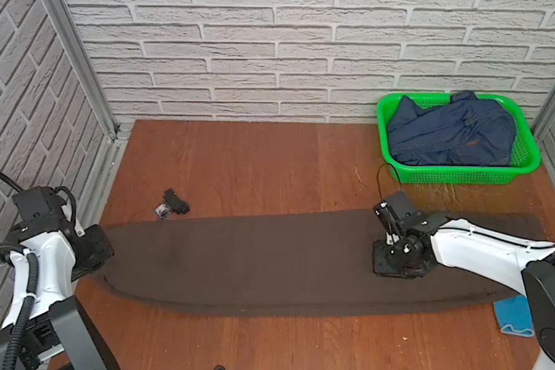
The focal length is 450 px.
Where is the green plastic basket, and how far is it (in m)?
(526, 157), 1.103 m
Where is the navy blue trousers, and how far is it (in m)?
(470, 130), 1.143 m
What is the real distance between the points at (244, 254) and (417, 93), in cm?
62.1
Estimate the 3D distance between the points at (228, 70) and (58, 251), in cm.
69.3
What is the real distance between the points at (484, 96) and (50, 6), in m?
1.063
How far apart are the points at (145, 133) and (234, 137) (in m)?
0.249
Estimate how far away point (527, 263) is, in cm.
52.9
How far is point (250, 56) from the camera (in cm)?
111.5
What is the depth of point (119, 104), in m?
1.220
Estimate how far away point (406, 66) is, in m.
1.141
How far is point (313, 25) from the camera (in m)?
1.049
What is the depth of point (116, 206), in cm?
107.1
